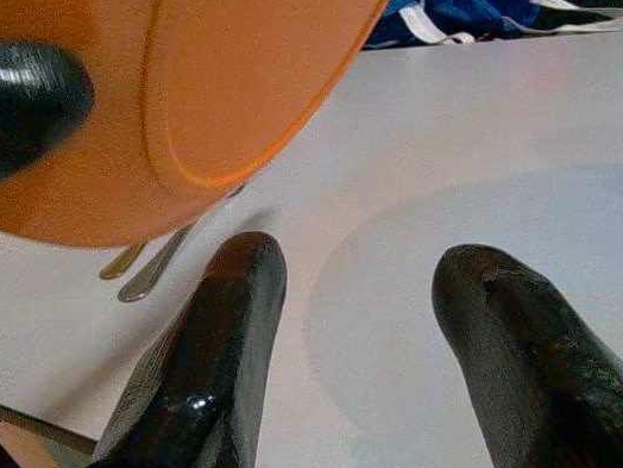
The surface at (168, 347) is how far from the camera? Approximately 0.066 m.
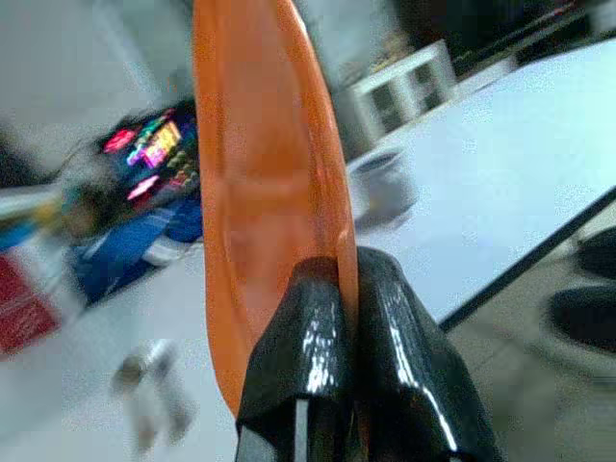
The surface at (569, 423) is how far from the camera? Approximately 0.838 m.
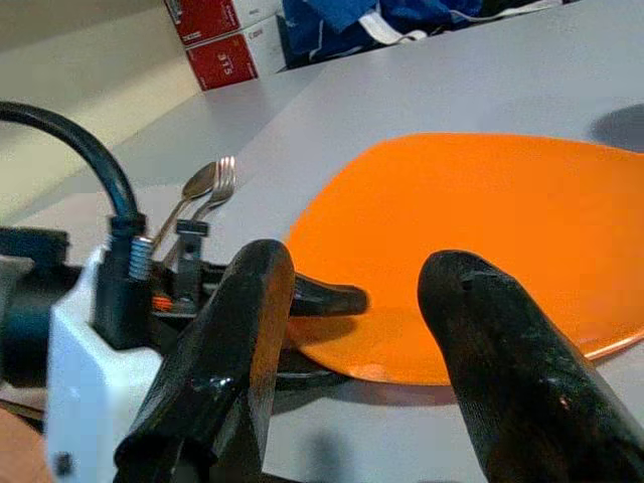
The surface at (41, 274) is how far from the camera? Approximately 0.146 m.
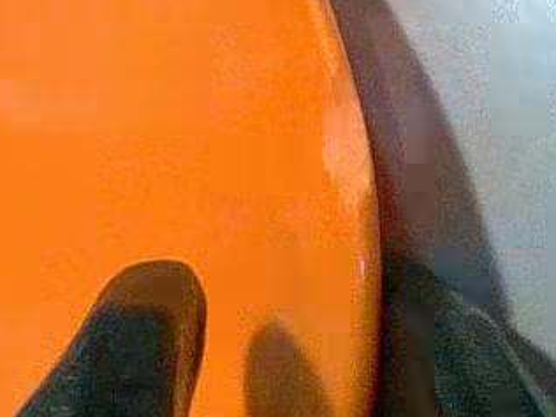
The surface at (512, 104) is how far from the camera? Approximately 0.090 m.
